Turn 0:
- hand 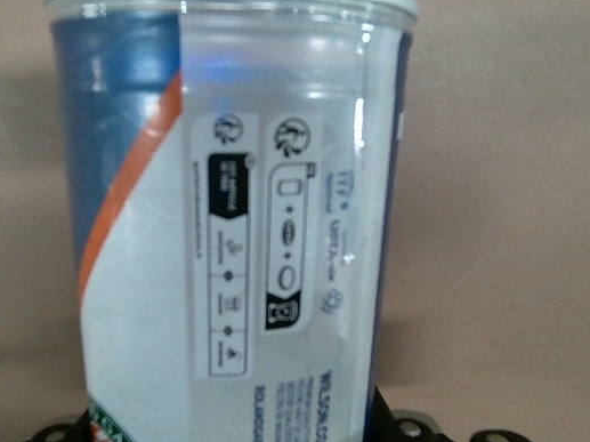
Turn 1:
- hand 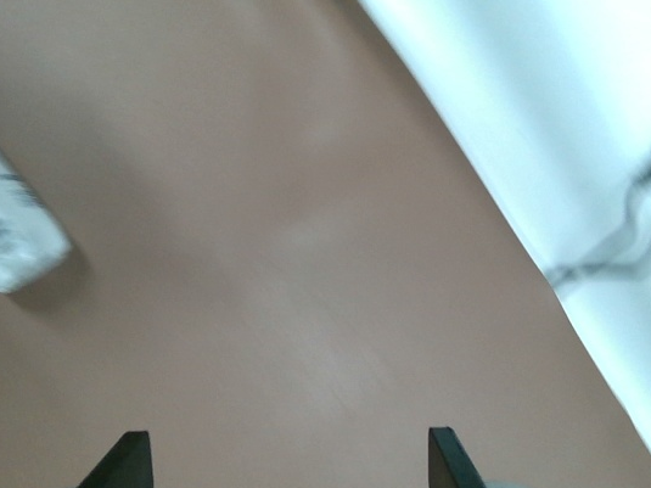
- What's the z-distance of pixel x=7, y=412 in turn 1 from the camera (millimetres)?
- ~431 mm
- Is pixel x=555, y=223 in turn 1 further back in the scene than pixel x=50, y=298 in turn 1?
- yep
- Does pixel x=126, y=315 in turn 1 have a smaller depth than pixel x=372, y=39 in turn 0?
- nope
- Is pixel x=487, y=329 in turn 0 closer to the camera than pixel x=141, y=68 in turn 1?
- yep
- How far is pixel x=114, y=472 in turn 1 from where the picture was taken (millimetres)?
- ~120 mm
